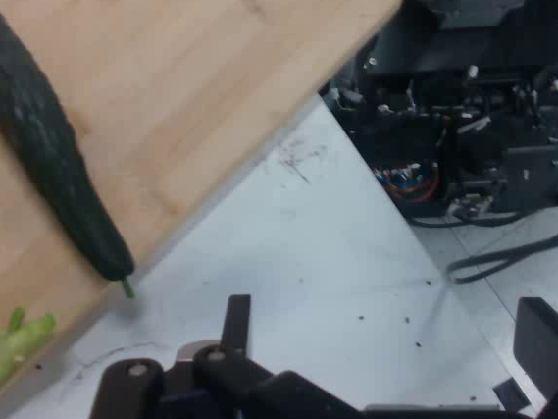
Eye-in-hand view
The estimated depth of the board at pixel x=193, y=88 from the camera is 34.7 centimetres.
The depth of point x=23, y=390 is 32.1 centimetres.
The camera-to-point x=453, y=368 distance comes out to 32.5 centimetres.
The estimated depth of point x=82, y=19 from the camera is 35.3 centimetres.
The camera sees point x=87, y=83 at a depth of 34.6 centimetres.
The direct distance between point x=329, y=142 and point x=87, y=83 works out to 14.4 centimetres.
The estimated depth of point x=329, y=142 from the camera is 34.8 centimetres.
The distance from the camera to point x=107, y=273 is 31.3 centimetres.
